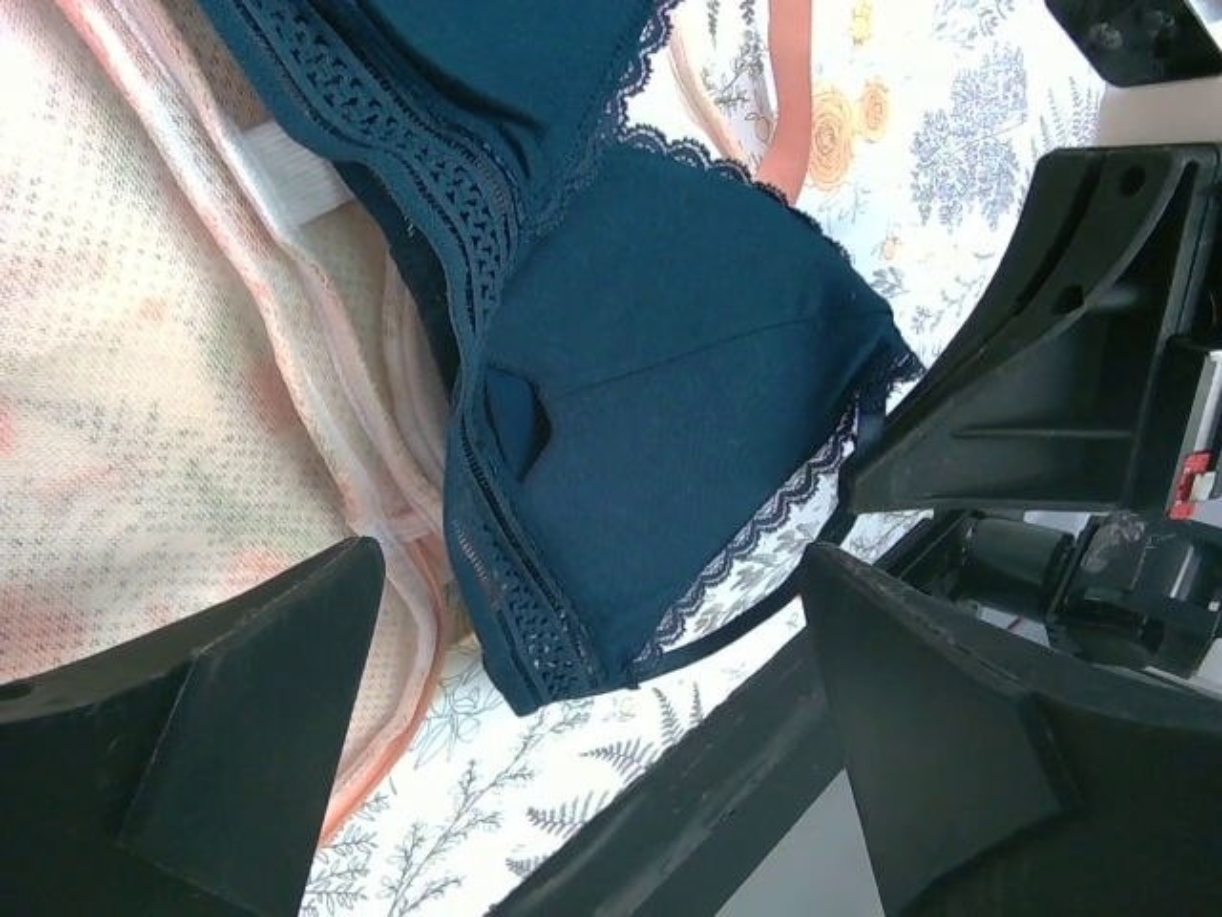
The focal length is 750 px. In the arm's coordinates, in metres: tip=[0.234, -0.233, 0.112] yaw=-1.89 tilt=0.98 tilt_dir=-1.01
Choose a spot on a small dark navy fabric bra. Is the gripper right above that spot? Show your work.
Small dark navy fabric bra: pixel (655, 342)
Spot straight below the gripper: (389, 490)
Gap right in the image ≈ 0.067 m
Gap up in the image ≈ 0.040 m
Image right, in the arm's axes = (cos(yaw), sin(yaw)) = (cos(-1.89), sin(-1.89)) = (-0.314, -0.949)
Image up, in the arm's axes = (-sin(yaw), cos(yaw)) = (0.949, -0.314)
Move = gap right × image right + gap up × image up = 0.067 × (-0.314, -0.949) + 0.040 × (0.949, -0.314) = (0.017, -0.076) m
Target = tip + move = (0.234, -0.233) + (0.017, -0.076) = (0.251, -0.309) m
Length of the move = √(0.017² + (-0.076)²) = 0.078 m
Lined up (within 0.02 m)? 0.078 ≥ 0.02, so no
